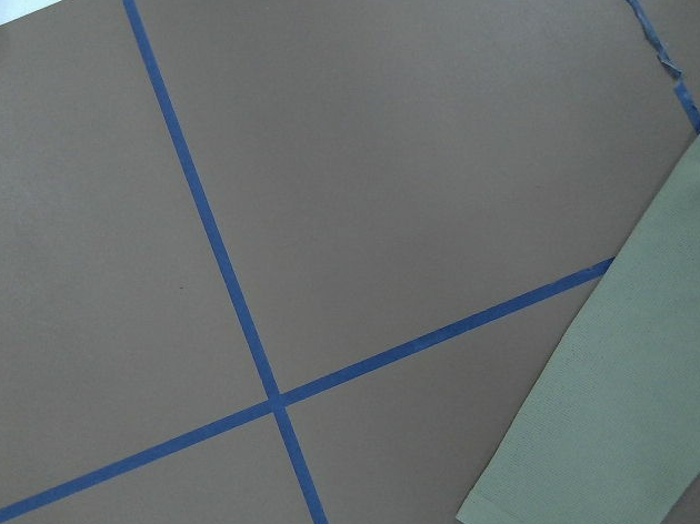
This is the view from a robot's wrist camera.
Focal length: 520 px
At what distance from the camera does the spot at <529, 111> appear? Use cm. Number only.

42.8

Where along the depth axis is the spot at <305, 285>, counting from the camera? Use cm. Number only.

41.3

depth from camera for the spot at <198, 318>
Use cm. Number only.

41.2

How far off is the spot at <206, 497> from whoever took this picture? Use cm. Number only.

39.1

